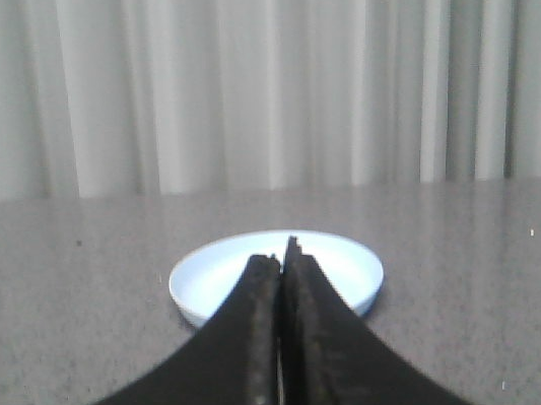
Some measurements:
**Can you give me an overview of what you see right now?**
A shallow, round, light-coloured dish sits on a dark speckled surface. Behind it is a pale backdrop with vertical folds or panels, like a curtain. My dark gripper reaches in from the bottom of the view, partly covering the dish.

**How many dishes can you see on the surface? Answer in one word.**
One

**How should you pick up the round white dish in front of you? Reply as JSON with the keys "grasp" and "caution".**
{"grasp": "Pinch the rim with one jaw inside and one jaw outside, then lift slowly.", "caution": "Keep it level and don't squeeze too hard, in case it is brittle."}

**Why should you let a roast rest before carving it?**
Resting lets the juices settle back through the meat, so less runs out when you slice it.

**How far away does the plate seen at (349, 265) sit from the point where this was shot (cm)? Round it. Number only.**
47

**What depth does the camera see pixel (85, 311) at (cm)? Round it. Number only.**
43

